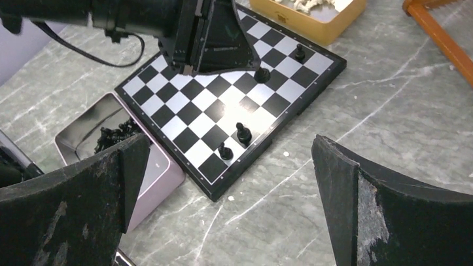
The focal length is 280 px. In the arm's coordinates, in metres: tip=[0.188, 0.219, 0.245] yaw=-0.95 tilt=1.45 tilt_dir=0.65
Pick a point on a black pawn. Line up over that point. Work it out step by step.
Black pawn: pixel (244, 133)
Spot straight below the gripper: (281, 227)
Error right in the image ≈ -0.039 m
Error up in the image ≈ 0.117 m
Image right, in the arm's axes = (cos(yaw), sin(yaw)) = (cos(-0.95), sin(-0.95)) = (0.582, -0.813)
Image up, in the arm's axes = (-sin(yaw), cos(yaw)) = (0.813, 0.582)
Move = error right · image right + error up · image up = -0.039 · (0.582, -0.813) + 0.117 · (0.813, 0.582) = (0.072, 0.100) m
Goal = tip + move = (0.188, 0.219) + (0.072, 0.100) = (0.260, 0.319) m
Length of the move = √(0.072² + 0.100²) = 0.123 m
Lined up already (within 0.02 m)? 0.123 ≥ 0.02, so no
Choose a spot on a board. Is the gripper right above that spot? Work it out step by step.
Board: pixel (188, 108)
Spot straight below the gripper: (281, 227)
Error right in the image ≈ -0.132 m
Error up in the image ≈ 0.175 m
Image right, in the arm's axes = (cos(yaw), sin(yaw)) = (cos(-0.95), sin(-0.95)) = (0.582, -0.813)
Image up, in the arm's axes = (-sin(yaw), cos(yaw)) = (0.813, 0.582)
Move = error right · image right + error up · image up = -0.132 · (0.582, -0.813) + 0.175 · (0.813, 0.582) = (0.065, 0.209) m
Goal = tip + move = (0.188, 0.219) + (0.065, 0.209) = (0.253, 0.428) m
Length of the move = √(0.065² + 0.209²) = 0.219 m
Lined up (within 0.02 m)? 0.219 ≥ 0.02, so no
